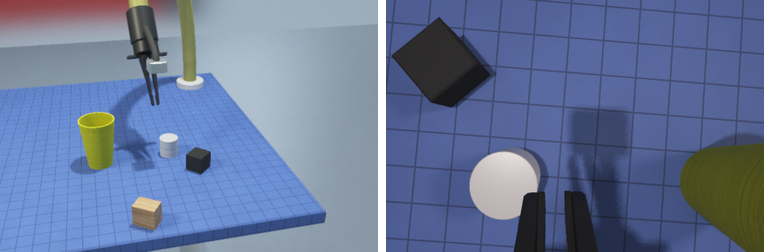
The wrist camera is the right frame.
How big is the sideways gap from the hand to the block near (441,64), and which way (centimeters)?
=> Left by 7.3 cm.
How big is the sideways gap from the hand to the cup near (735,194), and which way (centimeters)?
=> Right by 9.5 cm.
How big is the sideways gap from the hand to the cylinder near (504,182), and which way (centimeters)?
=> Left by 3.1 cm.
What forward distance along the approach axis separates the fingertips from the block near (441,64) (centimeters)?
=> 11.8 cm.
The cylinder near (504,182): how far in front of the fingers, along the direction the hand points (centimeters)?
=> 7.2 cm.
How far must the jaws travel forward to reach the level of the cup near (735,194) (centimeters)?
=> 4.2 cm.
